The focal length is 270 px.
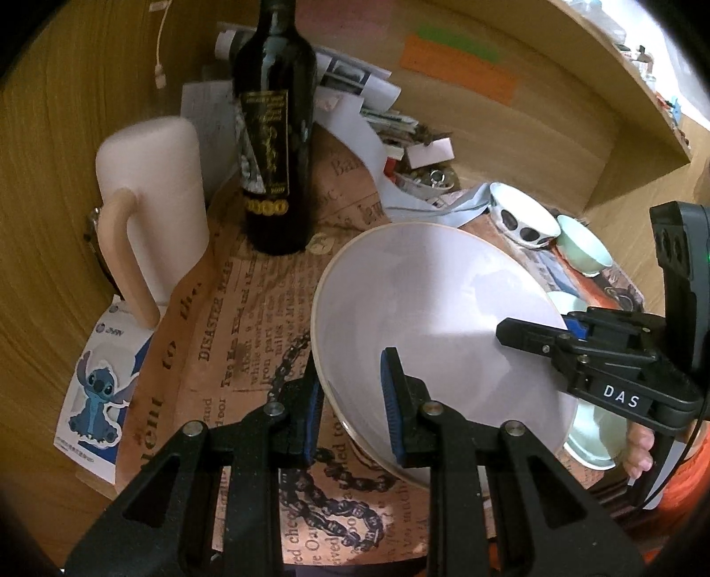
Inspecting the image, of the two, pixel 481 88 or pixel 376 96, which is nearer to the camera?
pixel 376 96

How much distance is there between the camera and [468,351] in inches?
6.64

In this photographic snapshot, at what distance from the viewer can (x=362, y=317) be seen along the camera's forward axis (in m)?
0.149

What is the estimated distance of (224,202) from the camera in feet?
0.853

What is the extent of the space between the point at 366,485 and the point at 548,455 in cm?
11.3

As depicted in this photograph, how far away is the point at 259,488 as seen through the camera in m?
0.048

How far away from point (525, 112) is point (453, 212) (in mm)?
265

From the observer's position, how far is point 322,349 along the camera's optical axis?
0.366 ft

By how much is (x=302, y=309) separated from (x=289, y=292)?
0.86 inches

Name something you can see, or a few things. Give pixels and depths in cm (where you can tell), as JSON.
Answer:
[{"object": "handle", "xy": [117, 231]}, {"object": "large white bowl", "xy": [435, 320], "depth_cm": 18.1}, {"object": "shelf board", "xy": [621, 66]}, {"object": "dark wine bottle", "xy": [270, 132], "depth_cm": 18.1}]

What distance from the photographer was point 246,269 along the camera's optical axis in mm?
256

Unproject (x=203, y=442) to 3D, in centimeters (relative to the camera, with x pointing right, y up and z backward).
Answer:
(-4.4, -4.5, -6.1)

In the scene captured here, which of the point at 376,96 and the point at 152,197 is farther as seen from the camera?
the point at 376,96

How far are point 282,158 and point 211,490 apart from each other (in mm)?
220

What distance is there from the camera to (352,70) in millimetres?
225

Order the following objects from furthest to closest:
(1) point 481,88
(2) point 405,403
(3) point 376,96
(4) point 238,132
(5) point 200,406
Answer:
(1) point 481,88
(3) point 376,96
(4) point 238,132
(5) point 200,406
(2) point 405,403

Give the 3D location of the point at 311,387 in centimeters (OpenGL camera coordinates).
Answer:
(-1.6, -3.6, -9.3)

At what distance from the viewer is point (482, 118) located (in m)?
0.368
